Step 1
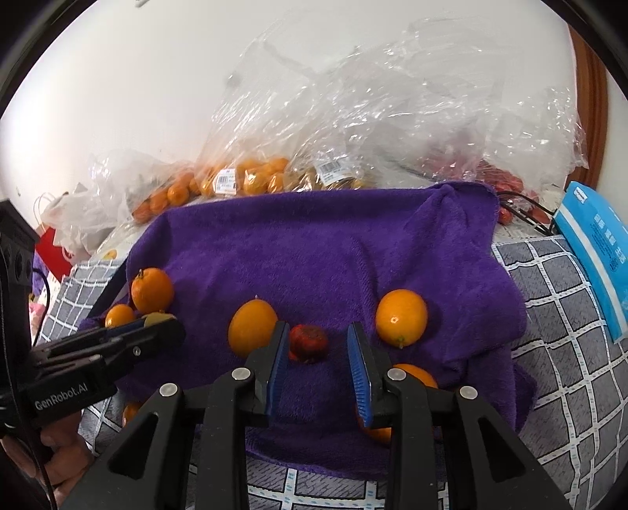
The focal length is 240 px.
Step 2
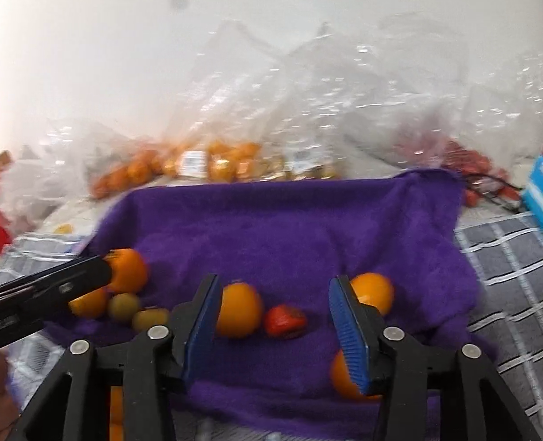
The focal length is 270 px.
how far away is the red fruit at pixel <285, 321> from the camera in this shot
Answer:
0.162 meters
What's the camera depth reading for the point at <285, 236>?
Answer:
0.254 meters
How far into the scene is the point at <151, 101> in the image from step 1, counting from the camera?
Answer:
0.307 meters
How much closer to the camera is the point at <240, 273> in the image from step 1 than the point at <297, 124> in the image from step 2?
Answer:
0.105 meters
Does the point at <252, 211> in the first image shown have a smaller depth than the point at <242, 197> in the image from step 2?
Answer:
yes
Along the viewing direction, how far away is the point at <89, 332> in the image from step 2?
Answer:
0.187 meters
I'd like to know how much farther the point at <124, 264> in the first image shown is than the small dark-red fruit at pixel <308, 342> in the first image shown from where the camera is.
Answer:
0.077 meters
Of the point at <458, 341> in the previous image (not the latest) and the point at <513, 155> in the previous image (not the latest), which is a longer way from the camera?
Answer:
the point at <513, 155> in the previous image (not the latest)
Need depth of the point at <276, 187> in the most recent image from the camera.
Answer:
0.273 meters
